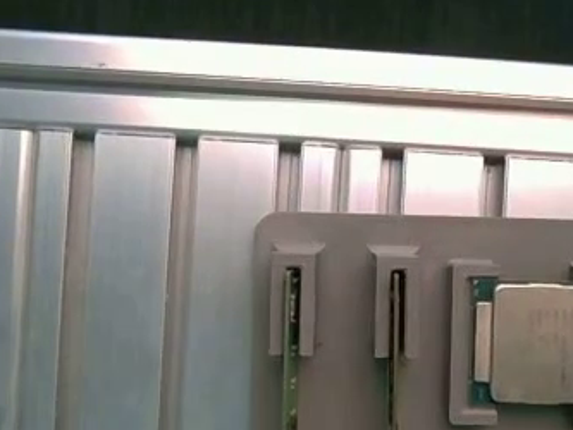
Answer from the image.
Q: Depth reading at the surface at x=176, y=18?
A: 44.6 in.
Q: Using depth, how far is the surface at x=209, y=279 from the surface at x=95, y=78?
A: 3.6 in.
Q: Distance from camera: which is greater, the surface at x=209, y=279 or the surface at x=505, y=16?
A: The surface at x=505, y=16.
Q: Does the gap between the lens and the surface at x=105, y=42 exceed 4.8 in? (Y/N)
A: Y.
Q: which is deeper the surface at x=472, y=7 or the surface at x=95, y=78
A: The surface at x=472, y=7.
